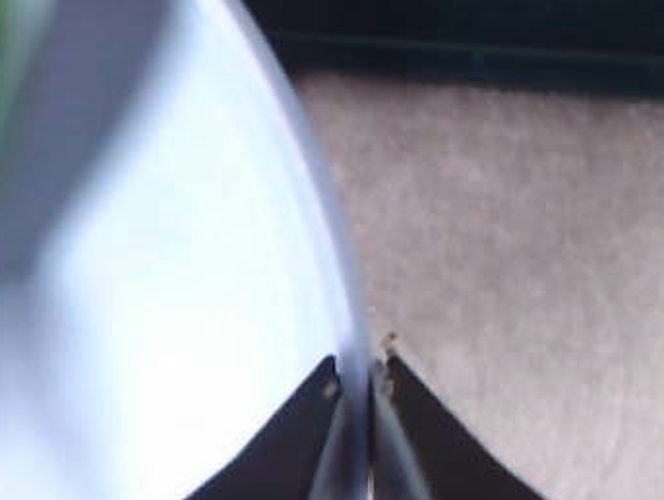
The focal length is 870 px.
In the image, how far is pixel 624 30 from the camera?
0.231 metres

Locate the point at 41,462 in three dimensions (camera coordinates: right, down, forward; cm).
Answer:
(-6.1, 4.4, 18.7)

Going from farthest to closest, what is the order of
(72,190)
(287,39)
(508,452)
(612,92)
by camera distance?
(287,39)
(508,452)
(612,92)
(72,190)

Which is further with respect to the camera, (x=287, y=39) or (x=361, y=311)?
(x=287, y=39)

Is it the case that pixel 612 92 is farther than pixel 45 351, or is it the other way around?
pixel 612 92

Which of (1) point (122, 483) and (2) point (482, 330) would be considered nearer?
(1) point (122, 483)

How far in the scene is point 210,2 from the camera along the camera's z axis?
11.5cm

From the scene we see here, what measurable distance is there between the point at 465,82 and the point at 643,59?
0.167 ft

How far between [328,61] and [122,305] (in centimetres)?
13.3

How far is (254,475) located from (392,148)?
0.186m

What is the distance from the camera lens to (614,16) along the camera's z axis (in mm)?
232

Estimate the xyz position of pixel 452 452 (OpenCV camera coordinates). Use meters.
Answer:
(0.014, 0.023, 0.099)

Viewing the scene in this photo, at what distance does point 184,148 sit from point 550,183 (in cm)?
12.9

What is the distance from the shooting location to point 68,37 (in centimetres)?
15.7

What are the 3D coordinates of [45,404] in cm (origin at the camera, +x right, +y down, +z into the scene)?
(-5.9, 3.2, 18.4)

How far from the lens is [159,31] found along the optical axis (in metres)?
0.147

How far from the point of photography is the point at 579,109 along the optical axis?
24.2 centimetres

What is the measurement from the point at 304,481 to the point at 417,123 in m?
0.186

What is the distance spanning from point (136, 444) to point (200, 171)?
5.9cm

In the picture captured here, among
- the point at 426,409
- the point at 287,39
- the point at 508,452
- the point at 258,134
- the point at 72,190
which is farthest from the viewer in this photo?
the point at 287,39

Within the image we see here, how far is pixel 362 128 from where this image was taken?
10.80 inches

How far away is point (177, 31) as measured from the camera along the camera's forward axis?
0.473 ft

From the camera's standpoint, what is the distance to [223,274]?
0.514ft
